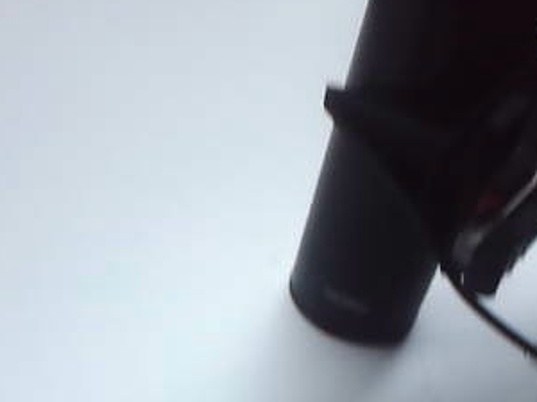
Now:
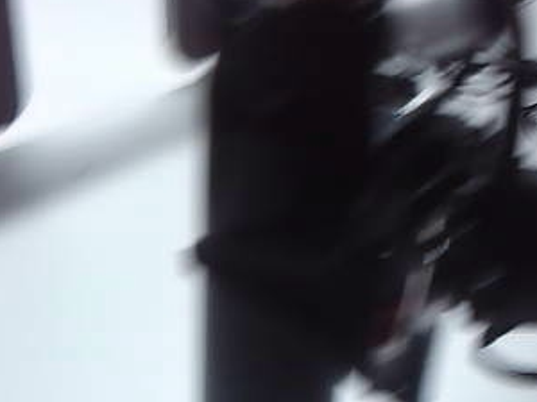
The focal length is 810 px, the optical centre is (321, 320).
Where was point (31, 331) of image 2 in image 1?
[248, 46]
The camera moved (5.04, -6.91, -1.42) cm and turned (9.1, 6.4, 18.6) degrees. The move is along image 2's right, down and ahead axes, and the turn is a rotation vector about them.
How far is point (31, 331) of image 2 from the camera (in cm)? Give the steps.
Same point in image 1: (248, 46)
Lens distortion: small
With the camera's turn undone = (248, 46) rotated by (-9.1, -6.4, -18.6) degrees = (99, 228)
Shift in y = 228 − 331 = -103 px
Pixels from centre = 228 − 320 = -92 px
Depth = (focal length × move down − pixels from centre × move ahead) ÷ shift = (810 × (-6.91) − (-92) × (-1.42)) ÷ (-103) = (-5597.1 − 130.64) ÷ (-103) = -5727.74 ÷ (-103) = 55.6 cm
